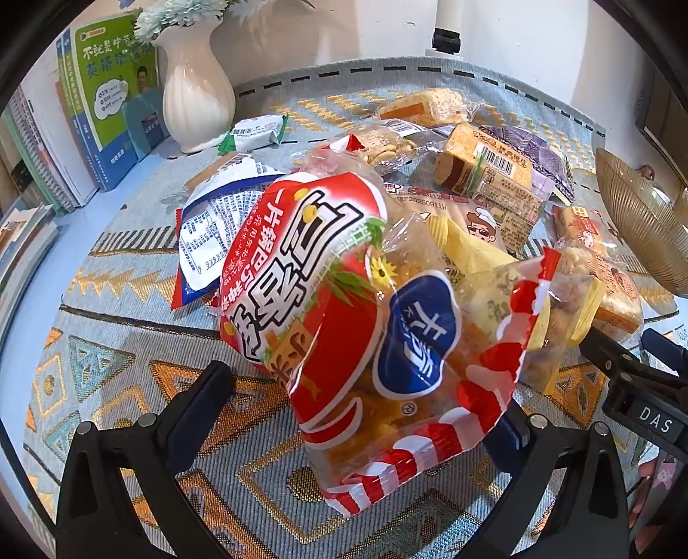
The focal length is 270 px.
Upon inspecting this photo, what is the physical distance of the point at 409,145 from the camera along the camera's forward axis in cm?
15.8

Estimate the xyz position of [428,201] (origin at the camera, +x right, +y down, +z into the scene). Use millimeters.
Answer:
(48, -47, 135)

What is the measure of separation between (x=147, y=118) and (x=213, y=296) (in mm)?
379

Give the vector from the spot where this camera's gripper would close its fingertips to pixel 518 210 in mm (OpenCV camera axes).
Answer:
(116, -85, 9)

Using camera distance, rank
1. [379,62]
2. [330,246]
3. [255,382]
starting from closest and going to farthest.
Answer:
[330,246]
[255,382]
[379,62]

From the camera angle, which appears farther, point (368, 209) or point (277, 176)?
point (277, 176)

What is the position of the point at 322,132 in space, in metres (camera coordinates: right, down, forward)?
(-0.022, -0.182, 0.270)

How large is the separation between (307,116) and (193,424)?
0.338 meters

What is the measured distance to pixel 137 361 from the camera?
0.366 feet

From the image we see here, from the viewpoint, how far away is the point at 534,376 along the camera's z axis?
4.04 inches

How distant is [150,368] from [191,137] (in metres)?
0.267

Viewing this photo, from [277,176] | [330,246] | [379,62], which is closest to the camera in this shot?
[330,246]

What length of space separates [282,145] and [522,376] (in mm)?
293

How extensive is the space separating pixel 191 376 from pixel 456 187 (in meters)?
0.218

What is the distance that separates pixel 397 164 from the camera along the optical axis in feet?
0.530

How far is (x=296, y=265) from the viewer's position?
0.065m

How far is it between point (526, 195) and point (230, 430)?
0.213 meters

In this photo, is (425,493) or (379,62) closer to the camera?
(425,493)

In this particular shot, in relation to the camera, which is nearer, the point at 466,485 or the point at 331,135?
the point at 466,485

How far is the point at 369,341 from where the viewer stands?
55 millimetres

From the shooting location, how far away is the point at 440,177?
0.610ft

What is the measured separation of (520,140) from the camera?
0.587 feet

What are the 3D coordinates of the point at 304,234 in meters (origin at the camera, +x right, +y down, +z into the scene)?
(-0.009, -0.013, 0.064)

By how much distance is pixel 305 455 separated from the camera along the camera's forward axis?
92 mm

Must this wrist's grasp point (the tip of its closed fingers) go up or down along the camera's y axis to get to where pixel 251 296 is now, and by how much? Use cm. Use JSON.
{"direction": "up", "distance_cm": 3.2}

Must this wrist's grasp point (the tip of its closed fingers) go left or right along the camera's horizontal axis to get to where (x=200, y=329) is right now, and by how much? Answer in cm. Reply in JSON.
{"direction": "left", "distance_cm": 7.4}

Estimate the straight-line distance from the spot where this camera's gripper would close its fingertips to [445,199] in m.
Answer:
0.104
